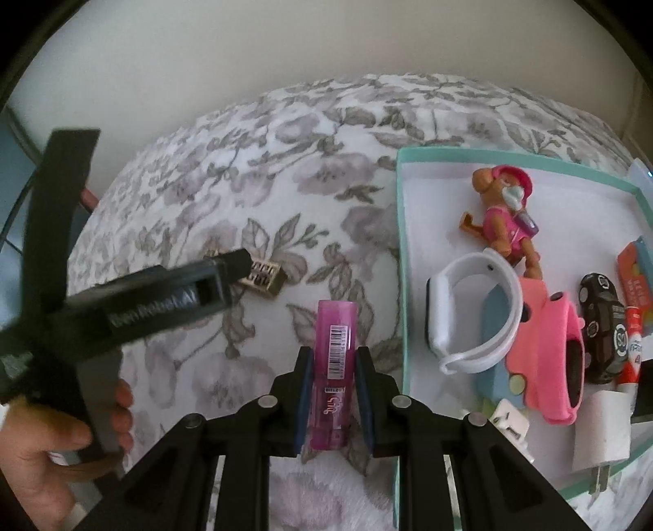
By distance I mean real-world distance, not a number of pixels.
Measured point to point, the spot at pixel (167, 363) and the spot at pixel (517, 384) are 0.243m apart.
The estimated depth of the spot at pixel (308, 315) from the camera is 0.159m.
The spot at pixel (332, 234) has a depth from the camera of 0.181m.
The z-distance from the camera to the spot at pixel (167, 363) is 0.173m.
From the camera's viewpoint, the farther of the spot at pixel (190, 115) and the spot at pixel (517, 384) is the spot at pixel (190, 115).
